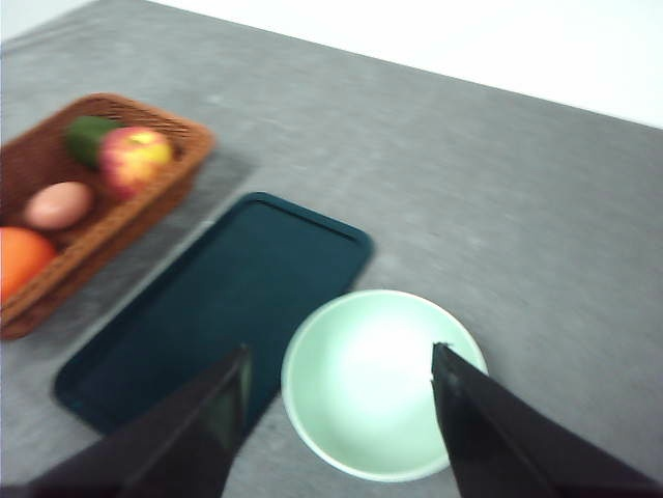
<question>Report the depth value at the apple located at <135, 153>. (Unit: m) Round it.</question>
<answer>0.45 metres</answer>
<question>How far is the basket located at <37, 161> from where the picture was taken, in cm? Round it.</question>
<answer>50 centimetres</answer>
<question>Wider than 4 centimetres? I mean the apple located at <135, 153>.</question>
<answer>yes</answer>
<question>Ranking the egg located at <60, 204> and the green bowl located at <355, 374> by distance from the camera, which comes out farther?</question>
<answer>the egg</answer>
